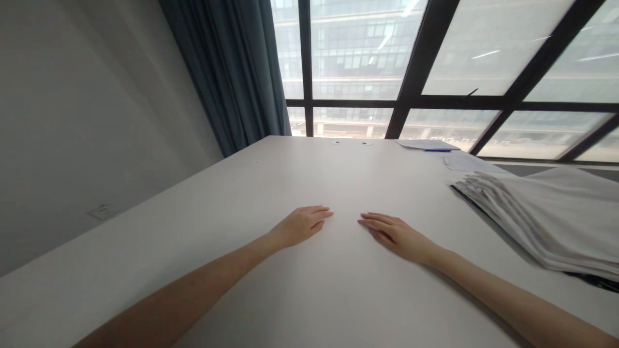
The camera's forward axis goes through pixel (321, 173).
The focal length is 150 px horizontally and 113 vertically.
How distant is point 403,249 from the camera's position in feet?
0.90

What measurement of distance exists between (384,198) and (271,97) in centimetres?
127.1

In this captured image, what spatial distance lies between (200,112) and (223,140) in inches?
12.19

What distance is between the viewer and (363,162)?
685 millimetres

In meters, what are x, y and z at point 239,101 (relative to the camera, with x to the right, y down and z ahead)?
(-0.646, -0.753, 1.188)

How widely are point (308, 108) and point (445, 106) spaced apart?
1.14 metres

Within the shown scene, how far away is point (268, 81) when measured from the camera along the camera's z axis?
43.62 inches

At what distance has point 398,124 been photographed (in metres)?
1.33

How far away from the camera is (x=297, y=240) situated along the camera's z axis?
0.29 m

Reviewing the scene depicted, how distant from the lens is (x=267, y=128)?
1.30 meters

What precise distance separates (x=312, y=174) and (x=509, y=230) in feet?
1.77

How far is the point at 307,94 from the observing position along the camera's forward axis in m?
1.25

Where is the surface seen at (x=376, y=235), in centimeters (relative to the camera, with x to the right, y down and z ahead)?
(11.5, 17.3, 31.7)

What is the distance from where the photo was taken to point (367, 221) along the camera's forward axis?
1.101ft

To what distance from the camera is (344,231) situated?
332 millimetres

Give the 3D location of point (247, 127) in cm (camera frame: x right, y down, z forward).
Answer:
(-64.7, -53.1, 130.8)
